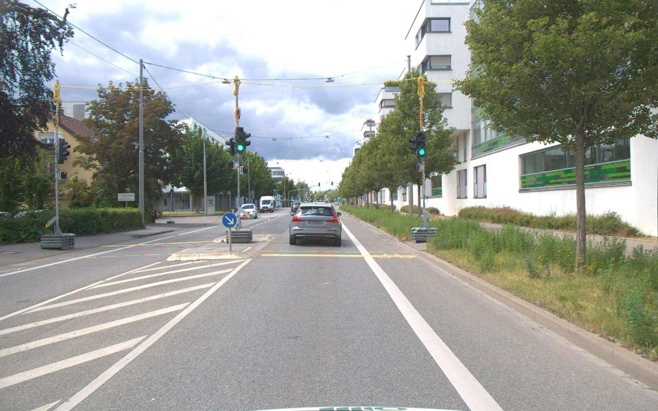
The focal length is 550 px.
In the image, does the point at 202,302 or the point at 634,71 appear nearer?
the point at 202,302

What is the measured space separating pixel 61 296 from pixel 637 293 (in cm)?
867

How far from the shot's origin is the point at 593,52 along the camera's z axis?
8.64 metres

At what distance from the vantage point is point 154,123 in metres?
40.3

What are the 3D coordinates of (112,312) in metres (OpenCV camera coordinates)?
(-3.13, 1.48, 7.78)

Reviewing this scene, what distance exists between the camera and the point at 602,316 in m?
6.59

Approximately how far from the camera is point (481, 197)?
136 feet

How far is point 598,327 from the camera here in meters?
6.26

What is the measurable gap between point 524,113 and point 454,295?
4.53 metres

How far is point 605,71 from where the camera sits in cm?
936

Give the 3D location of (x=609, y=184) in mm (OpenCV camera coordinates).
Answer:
(11406, -712, 22933)

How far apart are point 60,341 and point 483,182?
37.8m

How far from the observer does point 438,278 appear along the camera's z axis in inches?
444

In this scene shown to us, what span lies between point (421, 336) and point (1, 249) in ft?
62.2

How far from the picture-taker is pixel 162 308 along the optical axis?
8105 mm

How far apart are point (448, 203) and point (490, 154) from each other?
13.7 meters

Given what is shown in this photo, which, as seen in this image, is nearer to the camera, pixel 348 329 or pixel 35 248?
pixel 348 329

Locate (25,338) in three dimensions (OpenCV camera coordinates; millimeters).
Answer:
(-3538, 1491, 6348)

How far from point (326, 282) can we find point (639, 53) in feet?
21.8

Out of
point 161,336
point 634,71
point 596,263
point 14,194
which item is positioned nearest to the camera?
point 161,336

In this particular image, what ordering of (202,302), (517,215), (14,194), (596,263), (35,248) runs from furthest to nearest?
(14,194), (517,215), (35,248), (596,263), (202,302)

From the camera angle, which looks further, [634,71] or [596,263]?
[596,263]

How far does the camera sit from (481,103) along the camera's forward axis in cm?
1130
